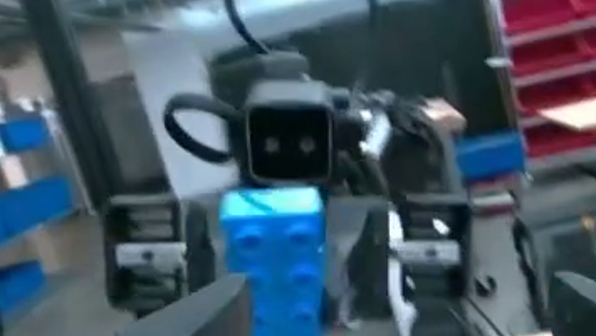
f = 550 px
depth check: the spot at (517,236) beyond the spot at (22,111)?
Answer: No.
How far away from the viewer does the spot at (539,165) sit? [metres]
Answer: About 4.25 metres.
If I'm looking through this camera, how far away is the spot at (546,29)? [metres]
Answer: About 4.08 metres.
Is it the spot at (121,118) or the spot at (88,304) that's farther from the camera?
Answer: The spot at (121,118).
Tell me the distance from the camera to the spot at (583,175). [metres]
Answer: About 4.02 metres.
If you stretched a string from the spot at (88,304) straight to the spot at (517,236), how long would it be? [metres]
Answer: About 3.27 metres.
